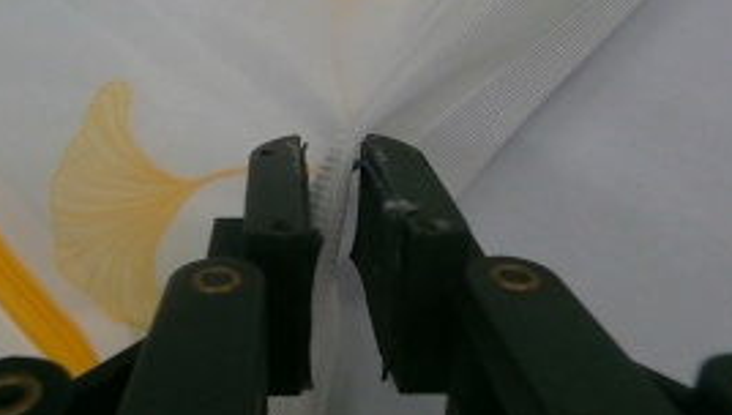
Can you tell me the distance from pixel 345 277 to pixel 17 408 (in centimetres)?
7.2

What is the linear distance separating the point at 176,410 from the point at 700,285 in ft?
0.369

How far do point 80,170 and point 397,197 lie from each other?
3.92 inches

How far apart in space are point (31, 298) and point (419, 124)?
102 millimetres

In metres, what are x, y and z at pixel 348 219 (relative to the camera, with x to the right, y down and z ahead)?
(-0.004, 0.002, 0.116)

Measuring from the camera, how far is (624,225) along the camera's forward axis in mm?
133

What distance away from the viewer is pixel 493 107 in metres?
0.131

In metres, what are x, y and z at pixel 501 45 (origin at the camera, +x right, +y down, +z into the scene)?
(0.030, -0.036, 0.134)

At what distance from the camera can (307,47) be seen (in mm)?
147

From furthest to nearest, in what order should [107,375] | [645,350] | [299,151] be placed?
[645,350] > [299,151] > [107,375]

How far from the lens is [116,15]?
0.524ft

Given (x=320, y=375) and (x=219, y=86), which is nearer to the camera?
(x=320, y=375)

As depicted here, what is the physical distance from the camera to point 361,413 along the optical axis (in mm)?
116

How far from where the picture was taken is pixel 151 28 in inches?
6.18

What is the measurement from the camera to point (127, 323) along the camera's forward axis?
134mm

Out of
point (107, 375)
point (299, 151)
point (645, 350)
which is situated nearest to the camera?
point (107, 375)

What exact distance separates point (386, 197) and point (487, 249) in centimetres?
4.8

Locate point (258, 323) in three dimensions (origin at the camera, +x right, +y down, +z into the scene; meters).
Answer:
(-0.012, 0.012, 0.063)

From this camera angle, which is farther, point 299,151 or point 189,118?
point 189,118

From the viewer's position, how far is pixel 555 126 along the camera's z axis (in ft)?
0.434

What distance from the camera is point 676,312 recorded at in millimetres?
127
